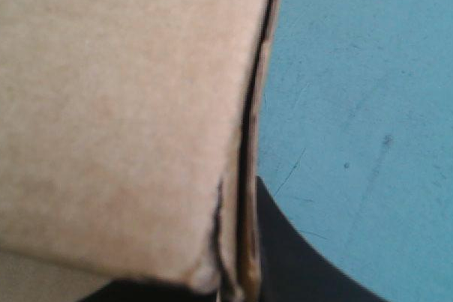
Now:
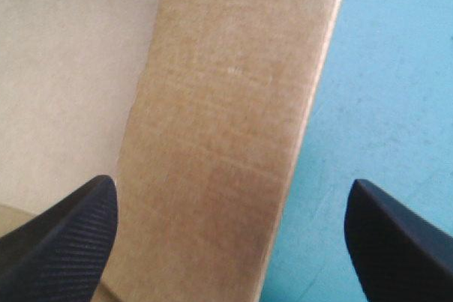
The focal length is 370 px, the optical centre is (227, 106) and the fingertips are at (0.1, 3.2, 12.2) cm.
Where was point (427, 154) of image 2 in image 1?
[382, 57]
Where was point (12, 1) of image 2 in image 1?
out of view
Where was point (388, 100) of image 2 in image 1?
[347, 17]
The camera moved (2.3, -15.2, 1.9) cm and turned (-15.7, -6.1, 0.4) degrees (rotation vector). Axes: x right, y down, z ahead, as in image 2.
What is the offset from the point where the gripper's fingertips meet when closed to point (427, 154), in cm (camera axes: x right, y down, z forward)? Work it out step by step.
In image 1: (382, 57)
Lens distortion: small
Without the rotation = (382, 57) rotated by (15.7, 6.1, -0.4) degrees = (445, -61)
Shift in y = -61 - 154 = -215 px
Pixels from centre = -61 - 106 = -167 px
Depth = (focal length * move down - pixels from centre * move ahead) / shift = (370 * (-15.2) - (-167) * 1.9) / (-215) = (-5624 - (-317.3)) / (-215) = -5306.7 / (-215) = 24.7 cm
Right of the camera ≈ 13.2 cm
Down from the camera ≈ 3.2 cm
From the fingertips = (right, down, depth) - fingertips = (13.2, 3.2, 24.7) - (0.1, 3.2, 12.2) = (13.1, 0.0, 12.5) cm
Between the fingers? no
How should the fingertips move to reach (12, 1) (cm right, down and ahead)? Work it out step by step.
In image 1: out of view, so can't triangulate
Estimated depth ≈ 26.3 cm
Right of the camera = (x - centre x) * depth / focal length = (12 - 227) * 26.3 / 370 = -15.3 cm
Down from the camera = (y - centre y) * depth / focal length = (1 - 106) * 26.3 / 370 = -7.5 cm
From the fingertips = (right, down, depth) - fingertips = (-15.3, -7.5, 26.3) - (0.1, 3.2, 12.2) = (-15.4, -10.7, 14.1) cm
Between the fingers? no
